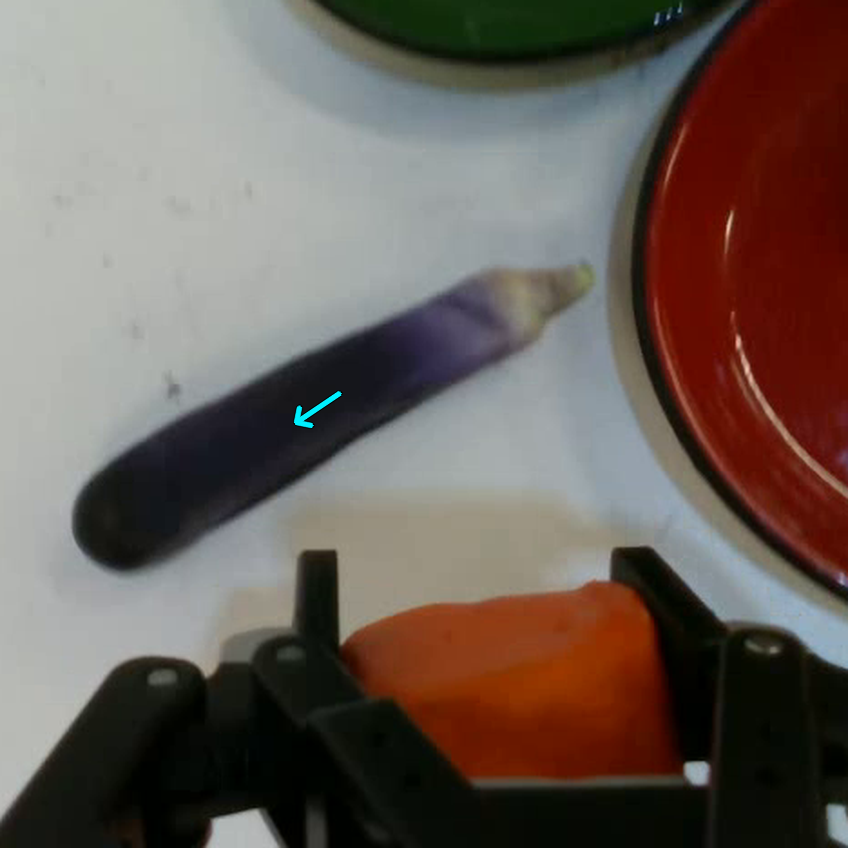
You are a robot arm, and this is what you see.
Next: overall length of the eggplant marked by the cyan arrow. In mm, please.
~191 mm
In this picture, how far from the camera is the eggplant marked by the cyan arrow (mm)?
~375 mm
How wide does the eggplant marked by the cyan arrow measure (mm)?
~36 mm
